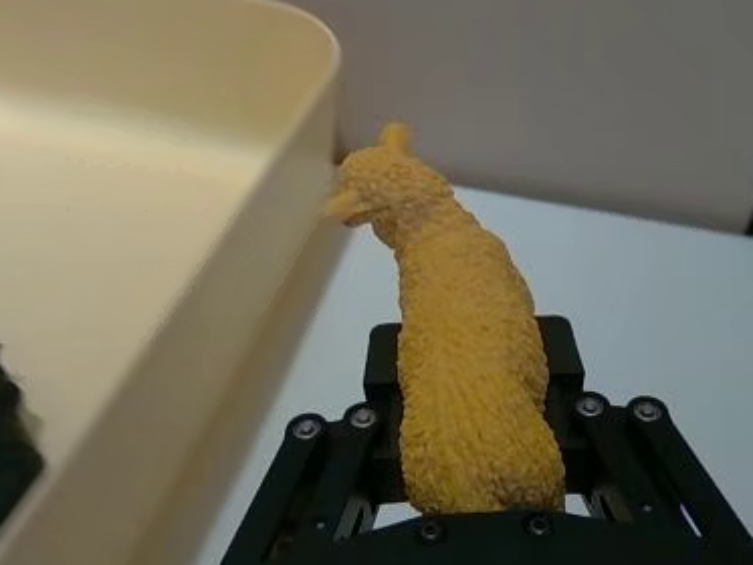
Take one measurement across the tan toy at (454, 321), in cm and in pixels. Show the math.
Physical size ≈ 2.7 cm
Edge pixels: (400, 337), (532, 299)
Apparent size = √((532 − 400)² + (337 − 299)²) = 137 px
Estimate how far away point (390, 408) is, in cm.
15.1
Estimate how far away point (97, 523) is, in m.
0.196
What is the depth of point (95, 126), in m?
0.381
